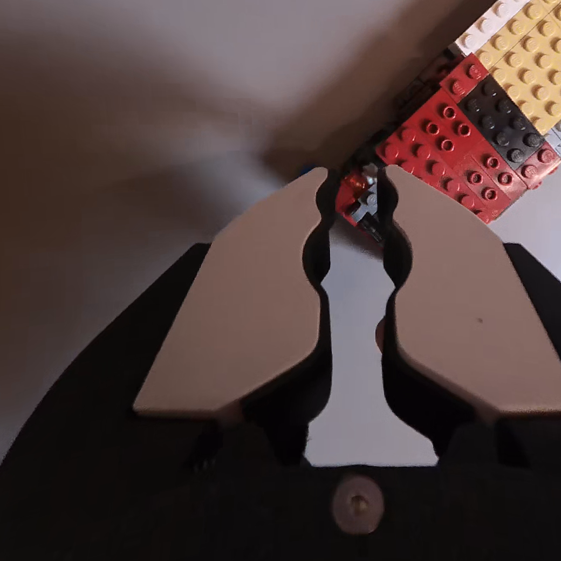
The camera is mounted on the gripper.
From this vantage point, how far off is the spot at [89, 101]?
17.2 centimeters
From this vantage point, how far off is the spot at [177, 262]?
9.6 centimeters
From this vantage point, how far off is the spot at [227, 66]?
16.2 centimeters
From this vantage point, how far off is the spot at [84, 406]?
7.4 centimeters
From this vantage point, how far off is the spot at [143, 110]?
17.1 centimeters
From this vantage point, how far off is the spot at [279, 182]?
17.5 centimeters
